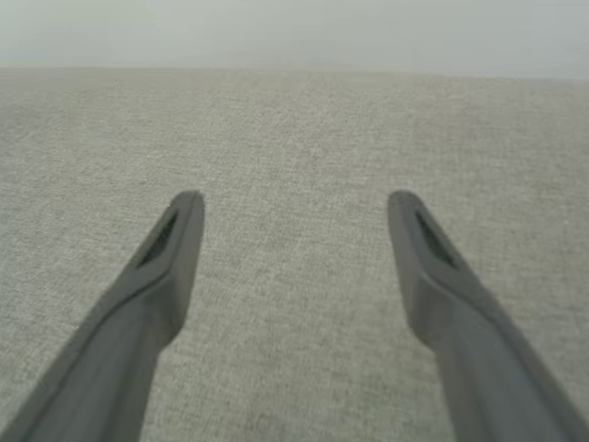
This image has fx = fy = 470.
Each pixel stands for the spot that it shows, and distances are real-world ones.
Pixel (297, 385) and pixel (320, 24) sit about 421 millimetres from each other.
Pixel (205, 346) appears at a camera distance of 157 millimetres.
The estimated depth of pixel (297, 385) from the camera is 144 millimetres.
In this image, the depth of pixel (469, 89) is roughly 285 millimetres.
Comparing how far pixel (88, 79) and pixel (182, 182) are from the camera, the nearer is pixel (182, 182).
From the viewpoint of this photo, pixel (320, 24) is 475 millimetres away.
